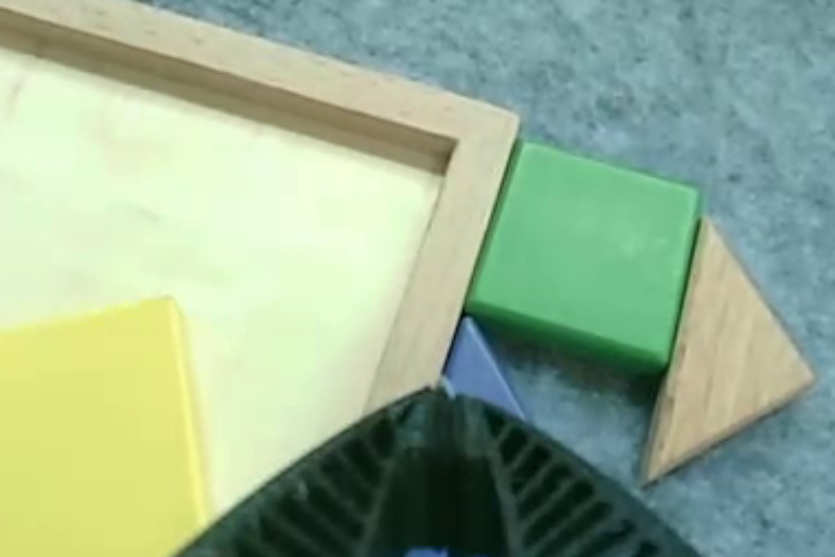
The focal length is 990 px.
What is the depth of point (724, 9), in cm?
21.0
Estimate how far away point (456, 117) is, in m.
0.18
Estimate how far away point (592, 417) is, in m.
0.17
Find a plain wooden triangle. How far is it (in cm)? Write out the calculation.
Location: (722, 351)
Edges: (673, 350), (811, 384)
Apparent size = √((811 − 673)² + (384 − 350)²) = 142 px
True size ≈ 2.4 cm
Distance = focal length × true size / apparent size = 990 × 2.4 / 142 = 16.7 cm
